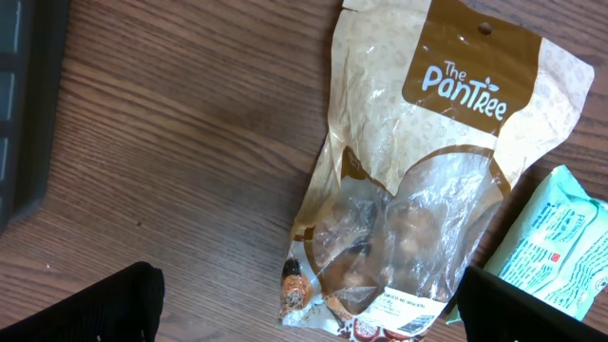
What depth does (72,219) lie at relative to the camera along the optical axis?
233 mm

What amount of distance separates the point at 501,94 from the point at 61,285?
0.341m

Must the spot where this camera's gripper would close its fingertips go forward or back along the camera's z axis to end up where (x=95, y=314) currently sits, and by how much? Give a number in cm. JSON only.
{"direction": "back", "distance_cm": 2.5}

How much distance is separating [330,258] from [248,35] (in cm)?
14.9

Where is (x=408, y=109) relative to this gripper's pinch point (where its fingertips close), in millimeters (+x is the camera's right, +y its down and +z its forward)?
(55, -66, 65)

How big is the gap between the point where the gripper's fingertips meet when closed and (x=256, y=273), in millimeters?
150

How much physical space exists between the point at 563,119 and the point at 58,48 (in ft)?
1.020

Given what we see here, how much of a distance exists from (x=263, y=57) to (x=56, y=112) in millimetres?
151

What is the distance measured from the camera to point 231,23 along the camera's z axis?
193mm

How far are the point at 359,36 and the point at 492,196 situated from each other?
12.2 cm

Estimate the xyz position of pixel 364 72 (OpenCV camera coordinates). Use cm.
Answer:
(3.1, -5.2, 16.0)

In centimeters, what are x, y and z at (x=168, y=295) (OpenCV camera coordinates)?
(-10.8, 9.9, 24.4)

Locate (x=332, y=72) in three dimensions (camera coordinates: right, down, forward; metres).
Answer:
(0.016, -0.056, 0.175)

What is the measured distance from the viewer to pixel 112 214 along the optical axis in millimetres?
229

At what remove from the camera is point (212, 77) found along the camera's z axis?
202mm

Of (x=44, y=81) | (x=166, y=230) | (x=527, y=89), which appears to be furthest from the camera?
(x=166, y=230)

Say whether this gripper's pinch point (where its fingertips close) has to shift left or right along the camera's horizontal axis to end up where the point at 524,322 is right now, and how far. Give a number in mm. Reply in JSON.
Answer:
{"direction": "right", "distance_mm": 49}

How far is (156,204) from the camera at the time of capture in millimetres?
225

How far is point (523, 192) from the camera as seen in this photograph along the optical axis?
0.207 meters

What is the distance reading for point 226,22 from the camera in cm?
19.3

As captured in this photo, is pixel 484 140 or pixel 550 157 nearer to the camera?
pixel 484 140

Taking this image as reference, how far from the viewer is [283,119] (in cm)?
20.5

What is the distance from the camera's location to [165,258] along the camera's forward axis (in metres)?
0.236

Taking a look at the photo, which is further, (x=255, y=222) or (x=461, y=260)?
(x=255, y=222)

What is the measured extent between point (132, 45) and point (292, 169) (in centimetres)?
13.2

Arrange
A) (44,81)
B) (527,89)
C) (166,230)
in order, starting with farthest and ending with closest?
(166,230), (44,81), (527,89)
